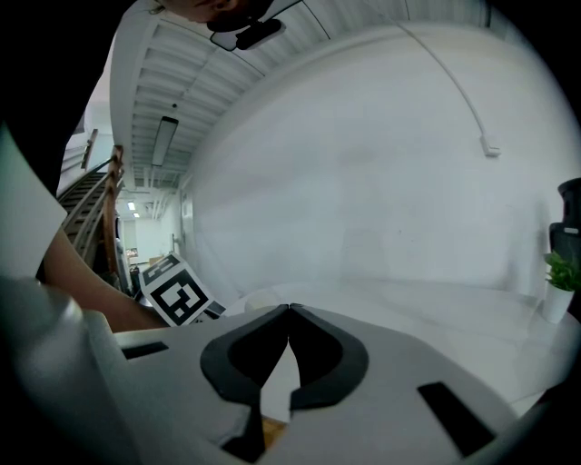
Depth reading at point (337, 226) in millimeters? about 633 mm
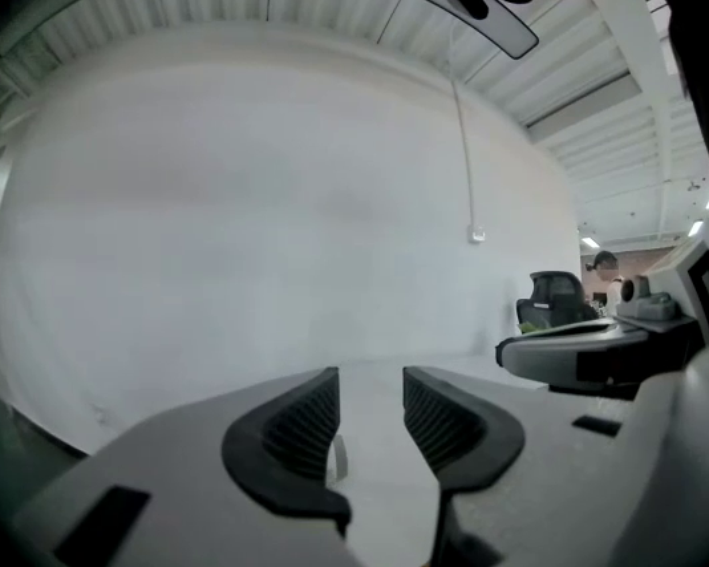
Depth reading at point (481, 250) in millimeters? about 877 mm
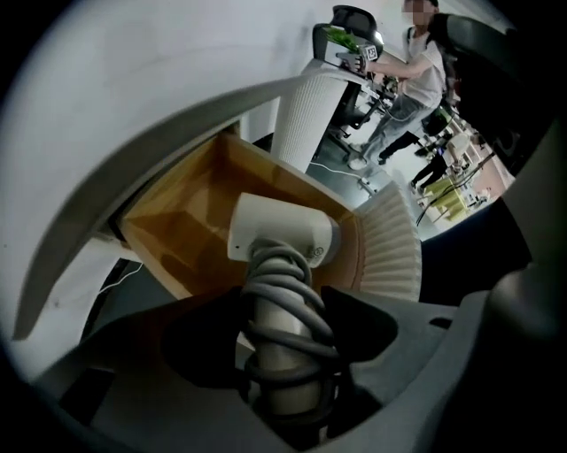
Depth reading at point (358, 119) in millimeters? about 839 mm
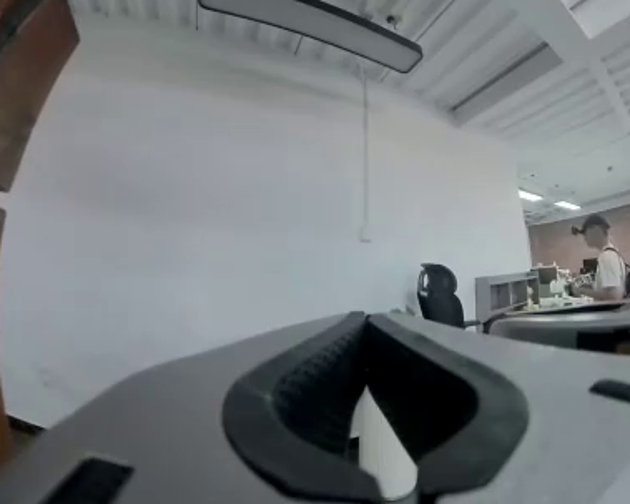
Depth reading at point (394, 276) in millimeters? about 1493 mm
